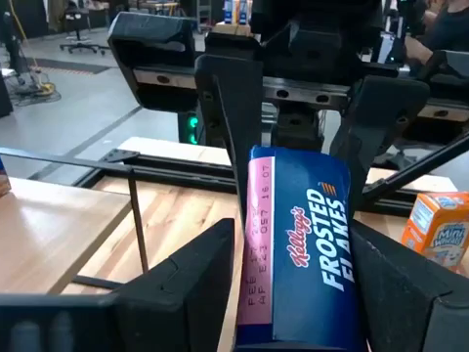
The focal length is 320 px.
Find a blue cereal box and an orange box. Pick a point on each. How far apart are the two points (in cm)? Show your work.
Blue cereal box: pixel (298, 307), depth ≈ 8.3 cm
Orange box: pixel (442, 226), depth ≈ 40.4 cm
Difference in the image plane ≈ 22.2 cm
Depth difference = 40.4 - 8.3 = 32.1 cm
Total distance = √(difference in the image plane² + depth difference²) = √(22.2² + 32.1²) = 39.0 cm
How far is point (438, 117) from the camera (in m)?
0.16
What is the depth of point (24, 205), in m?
0.30
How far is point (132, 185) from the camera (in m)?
0.32
